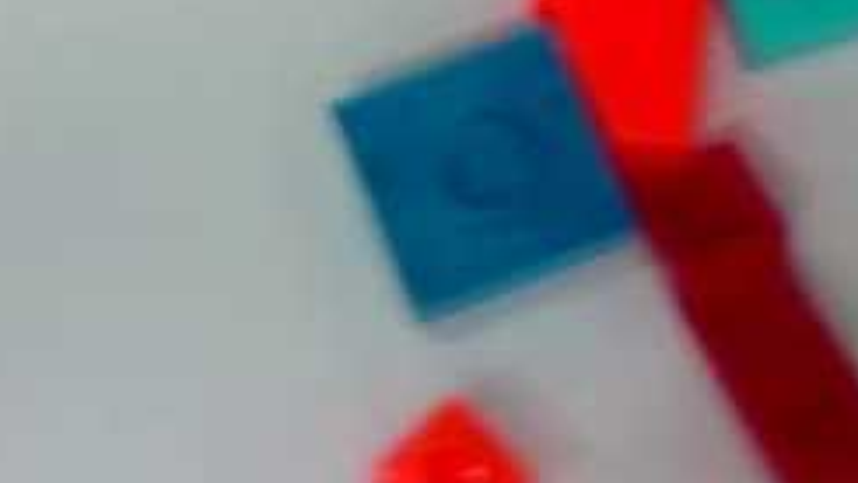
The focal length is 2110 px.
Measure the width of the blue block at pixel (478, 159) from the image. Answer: Around 3.1 cm, I'd say.
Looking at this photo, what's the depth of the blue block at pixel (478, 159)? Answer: I'd estimate 28.2 cm.
